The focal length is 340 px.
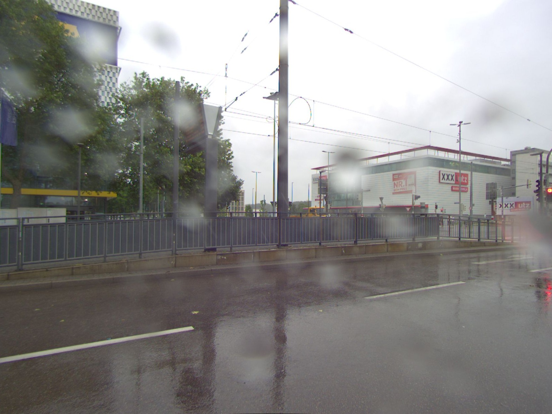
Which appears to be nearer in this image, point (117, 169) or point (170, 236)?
point (170, 236)

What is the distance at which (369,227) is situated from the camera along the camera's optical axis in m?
11.1

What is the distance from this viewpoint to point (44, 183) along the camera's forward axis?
155ft

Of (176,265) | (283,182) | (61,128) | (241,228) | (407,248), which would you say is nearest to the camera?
(176,265)

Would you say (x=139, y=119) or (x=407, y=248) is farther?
(x=407, y=248)

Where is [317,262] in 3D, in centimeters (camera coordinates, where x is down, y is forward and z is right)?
(144, 913, 111)

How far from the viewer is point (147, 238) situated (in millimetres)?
7462

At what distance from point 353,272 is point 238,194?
5026 centimetres

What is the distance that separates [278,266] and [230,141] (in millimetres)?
33792

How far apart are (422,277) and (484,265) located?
15.3 feet

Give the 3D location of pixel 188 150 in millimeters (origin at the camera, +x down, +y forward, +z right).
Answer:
(-1539, 9583, -2482)

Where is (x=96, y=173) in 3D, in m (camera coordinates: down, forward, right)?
(-3.40, 35.18, -18.63)

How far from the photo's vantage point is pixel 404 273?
11.8 metres

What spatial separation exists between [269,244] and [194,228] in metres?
2.21

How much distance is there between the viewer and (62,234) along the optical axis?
6.61 metres

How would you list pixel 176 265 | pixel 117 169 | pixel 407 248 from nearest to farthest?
pixel 176 265, pixel 407 248, pixel 117 169

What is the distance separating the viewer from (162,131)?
1427 inches

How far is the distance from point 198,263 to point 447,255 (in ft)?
32.8

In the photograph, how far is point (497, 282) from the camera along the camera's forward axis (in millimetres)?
15504

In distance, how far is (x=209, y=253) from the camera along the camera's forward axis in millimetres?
8090

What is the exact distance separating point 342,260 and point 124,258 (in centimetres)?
565

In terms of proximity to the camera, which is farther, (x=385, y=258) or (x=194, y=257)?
(x=385, y=258)

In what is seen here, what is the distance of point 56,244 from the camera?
660cm
